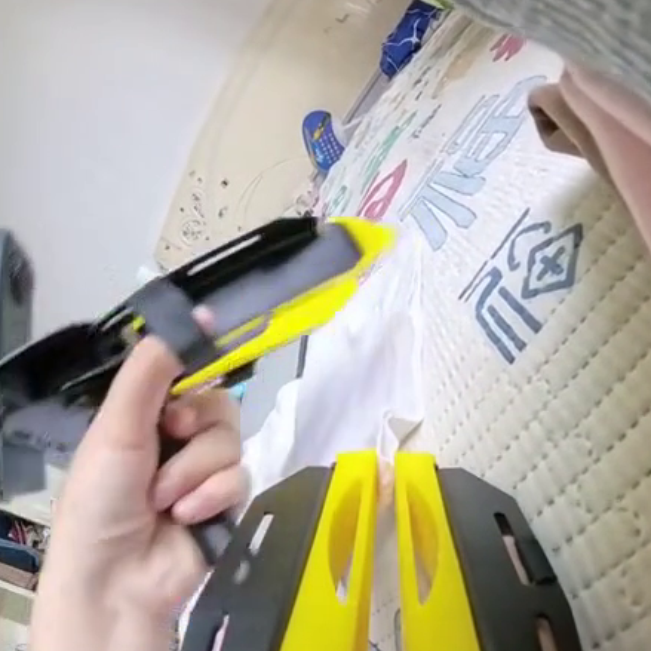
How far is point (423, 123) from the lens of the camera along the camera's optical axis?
62.7 cm

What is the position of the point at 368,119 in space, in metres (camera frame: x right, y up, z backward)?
(0.134, 0.769, -1.515)

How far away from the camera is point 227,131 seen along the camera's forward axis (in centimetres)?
217.1

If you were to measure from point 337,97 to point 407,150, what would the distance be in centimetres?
164.7

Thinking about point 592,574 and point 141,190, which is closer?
point 592,574

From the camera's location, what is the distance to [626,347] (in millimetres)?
127

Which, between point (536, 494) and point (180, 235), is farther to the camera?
point (180, 235)

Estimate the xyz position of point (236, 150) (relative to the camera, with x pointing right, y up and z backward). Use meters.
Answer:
(-0.473, 0.939, -2.208)

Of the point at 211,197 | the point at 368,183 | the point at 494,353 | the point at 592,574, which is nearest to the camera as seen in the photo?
the point at 592,574

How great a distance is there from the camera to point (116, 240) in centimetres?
250.6

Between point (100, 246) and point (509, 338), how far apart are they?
9.210 feet

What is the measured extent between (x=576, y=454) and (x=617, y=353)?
0.133ft

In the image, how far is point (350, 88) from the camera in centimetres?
200.7

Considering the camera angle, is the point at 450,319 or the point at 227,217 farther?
the point at 227,217

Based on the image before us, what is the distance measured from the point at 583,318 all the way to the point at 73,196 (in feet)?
9.376

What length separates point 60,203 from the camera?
93.30 inches

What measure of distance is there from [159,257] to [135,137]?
717 millimetres

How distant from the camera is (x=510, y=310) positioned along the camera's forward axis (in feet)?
0.668

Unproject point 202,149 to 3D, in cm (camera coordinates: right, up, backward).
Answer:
(-65.9, 97.0, -222.0)

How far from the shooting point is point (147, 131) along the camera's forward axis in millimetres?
2199

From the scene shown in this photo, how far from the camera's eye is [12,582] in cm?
193.2

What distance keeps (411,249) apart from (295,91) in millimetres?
2024

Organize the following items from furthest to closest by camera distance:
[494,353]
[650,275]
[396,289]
1. [396,289]
2. [494,353]
3. [650,275]
